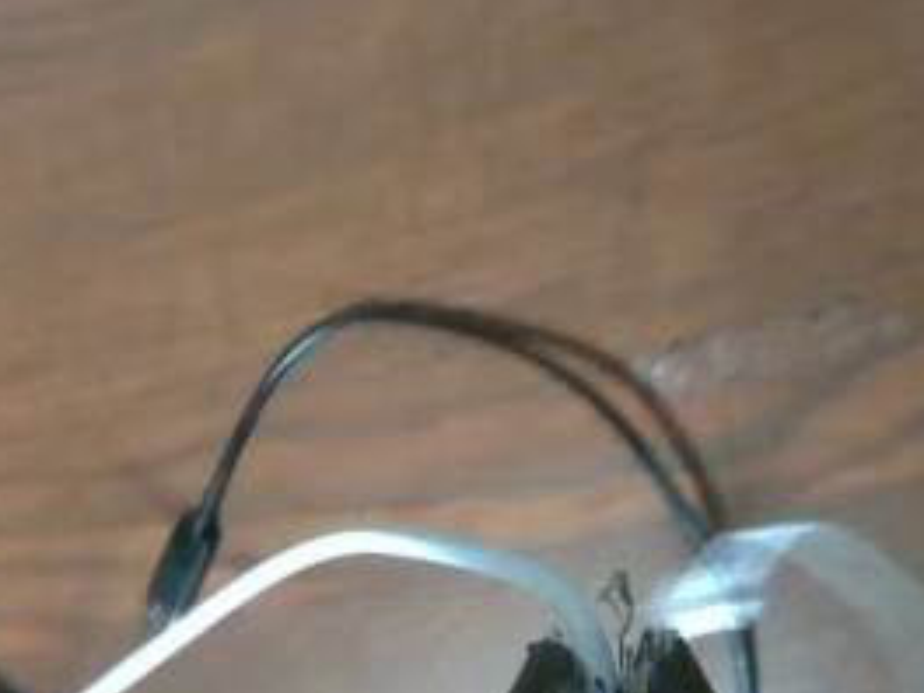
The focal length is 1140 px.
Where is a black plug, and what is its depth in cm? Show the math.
Position in the image: (194, 544)
Edge pixels: (154, 634), (207, 511)
Apparent size = sqrt((207 - 154)^2 + (634 - 511)^2) = 134 px
True size: about 4.5 cm
Depth = focal length * true size / apparent size = 1140 * 4.5 / 134 = 38.3 cm
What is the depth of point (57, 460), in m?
0.385
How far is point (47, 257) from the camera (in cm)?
39.0
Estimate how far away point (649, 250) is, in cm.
34.5
